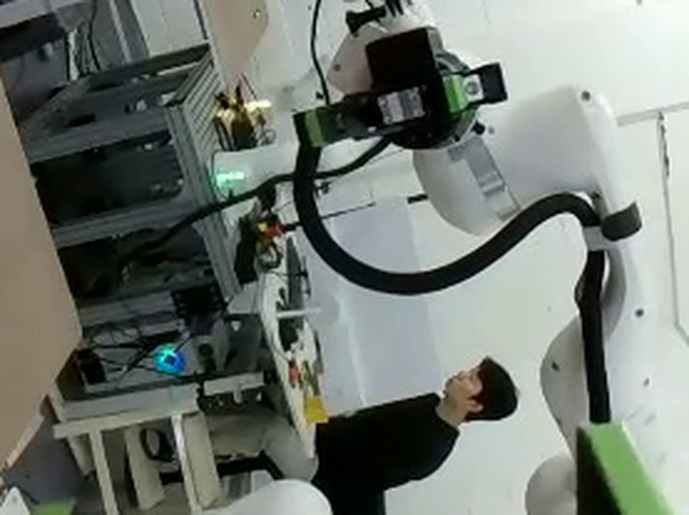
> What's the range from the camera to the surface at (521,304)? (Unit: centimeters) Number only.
374
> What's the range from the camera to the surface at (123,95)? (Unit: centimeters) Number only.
251
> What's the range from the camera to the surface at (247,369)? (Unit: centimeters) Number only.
266
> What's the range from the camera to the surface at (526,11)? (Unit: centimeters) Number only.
327
